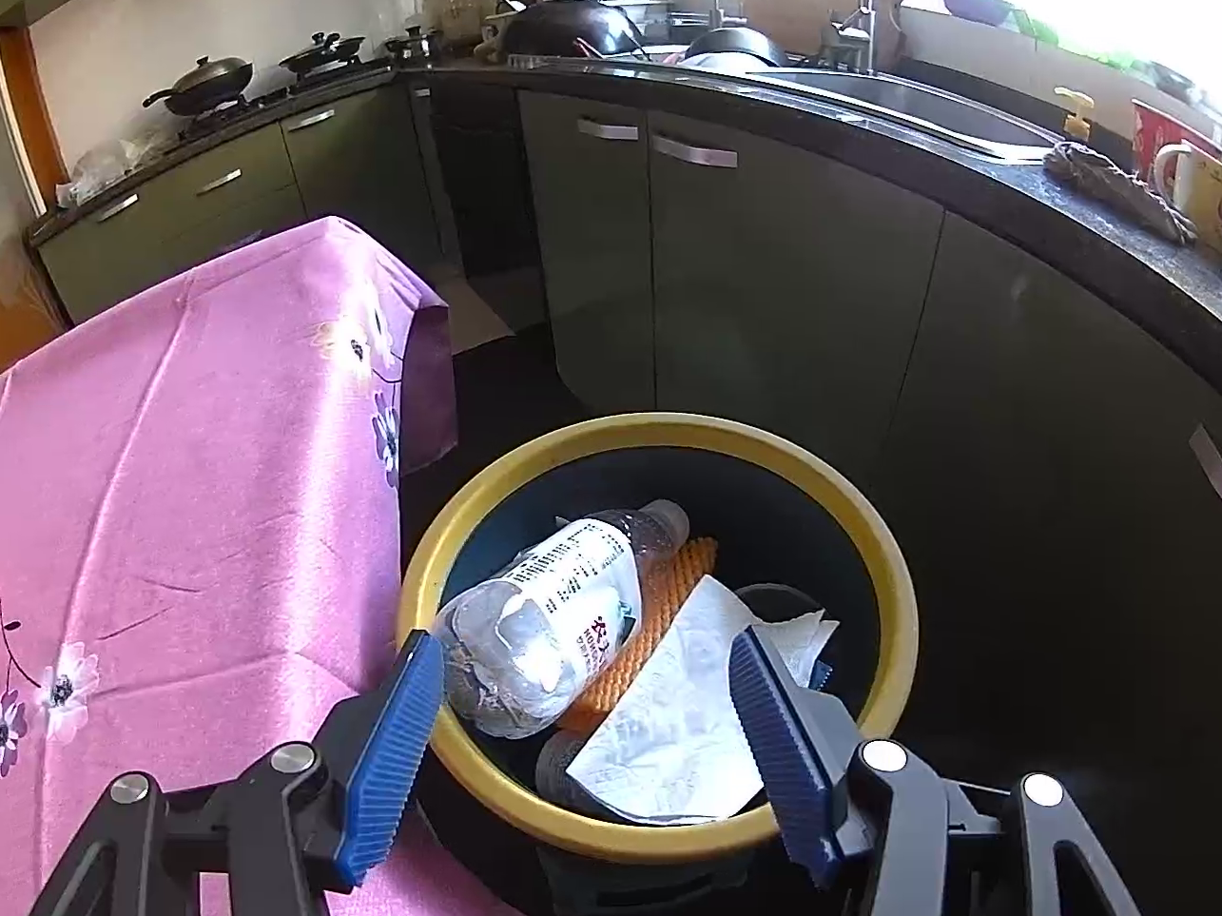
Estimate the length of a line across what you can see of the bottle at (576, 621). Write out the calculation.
Real span ≈ 6.1 cm
Edges: (528, 550), (606, 665)
Span in pixels = sqrt((606 - 528)^2 + (665 - 550)^2) = 139 px
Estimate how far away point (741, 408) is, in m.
0.749
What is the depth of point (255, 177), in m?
1.386
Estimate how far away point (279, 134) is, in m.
1.338
